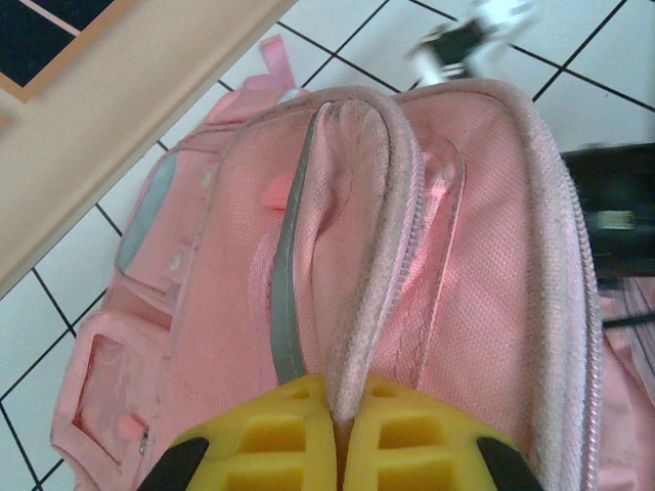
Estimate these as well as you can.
What is the true 3D distance from the point at (541, 446) to the point at (465, 325)? Measure in cm. Tell me briefly.
Answer: ~2.7cm
From where this photo was taken, how far away is the point at (27, 440)? Measure in cm. Tell me briefly.
Answer: About 38.2cm.
Using depth, how far is the point at (632, 181) from the point at (362, 415)? Measure in cm. Answer in a sentence.
Answer: It's about 14.9cm.
What is the distance between the camera and the point at (541, 446)? Measure in cm. Answer in a sentence.
Answer: It's 7.4cm away.
Would you say the point at (97, 449) sits under 20cm away from the camera? Write 1 for yes and 0 for no.
Answer: 0
Tell me how far into the scene the point at (632, 181) sits, measured from the camera. Measure in cm. Tell me briefly.
Answer: Somewhere near 15.4cm.
